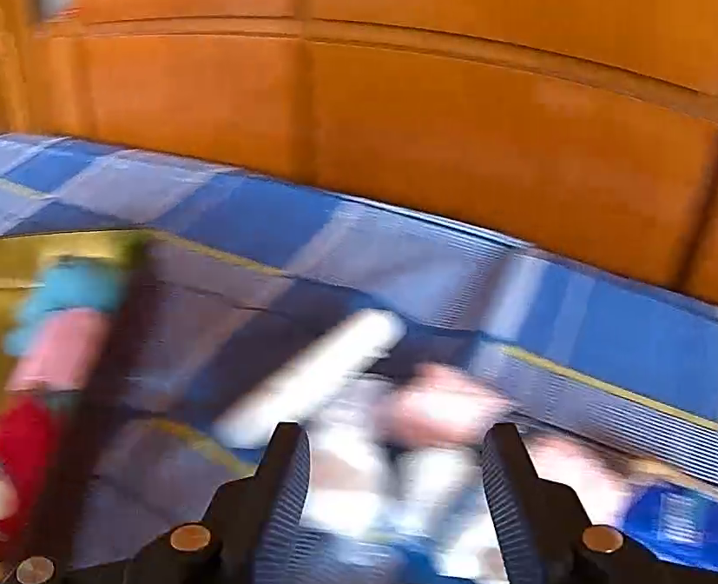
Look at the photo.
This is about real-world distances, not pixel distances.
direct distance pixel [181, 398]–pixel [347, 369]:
4.4 inches
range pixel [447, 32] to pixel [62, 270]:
13.4 inches
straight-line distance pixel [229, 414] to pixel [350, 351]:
3.3 inches
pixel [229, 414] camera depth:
11.7 inches
